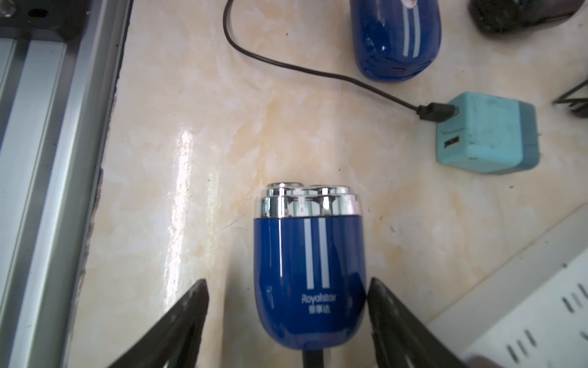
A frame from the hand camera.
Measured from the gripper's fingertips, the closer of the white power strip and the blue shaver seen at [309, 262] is the blue shaver.
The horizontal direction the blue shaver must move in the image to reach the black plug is right.
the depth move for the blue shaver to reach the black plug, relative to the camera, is farther
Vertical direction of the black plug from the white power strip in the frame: up
